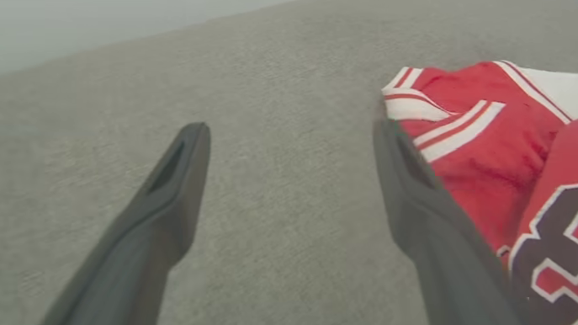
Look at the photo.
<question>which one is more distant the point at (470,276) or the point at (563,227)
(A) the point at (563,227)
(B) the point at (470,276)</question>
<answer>A</answer>
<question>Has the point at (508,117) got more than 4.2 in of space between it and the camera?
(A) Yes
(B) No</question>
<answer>A</answer>
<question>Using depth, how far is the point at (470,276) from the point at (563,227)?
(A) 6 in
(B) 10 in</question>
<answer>A</answer>
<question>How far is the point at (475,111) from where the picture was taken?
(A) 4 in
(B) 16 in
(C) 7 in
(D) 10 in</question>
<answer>D</answer>
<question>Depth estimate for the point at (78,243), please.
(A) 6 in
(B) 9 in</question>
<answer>B</answer>
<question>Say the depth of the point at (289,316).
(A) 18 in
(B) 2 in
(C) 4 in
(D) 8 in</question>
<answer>D</answer>
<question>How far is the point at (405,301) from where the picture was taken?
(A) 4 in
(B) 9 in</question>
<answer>B</answer>
